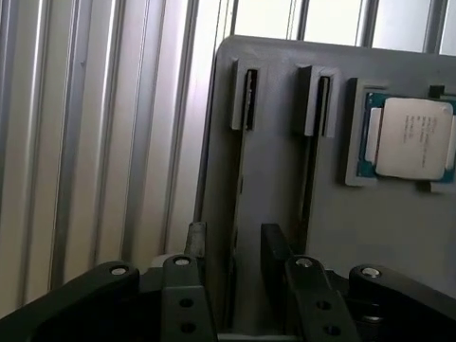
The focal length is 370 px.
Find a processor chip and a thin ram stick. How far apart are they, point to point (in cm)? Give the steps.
Processor chip: pixel (410, 137), depth ≈ 19.6 cm
Thin ram stick: pixel (248, 99), depth ≈ 18.3 cm
Difference in the image plane ≈ 8.9 cm
Depth difference = 19.6 - 18.3 = 1.3 cm
Straight-line distance = √(difference in the image plane² + depth difference²) = √(8.9² + 1.3²) = 9.0 cm
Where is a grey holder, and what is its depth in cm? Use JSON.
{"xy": [356, 227], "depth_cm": 21.2}
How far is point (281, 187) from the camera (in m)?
0.210
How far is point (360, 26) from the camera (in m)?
0.214
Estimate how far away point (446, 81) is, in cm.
20.8
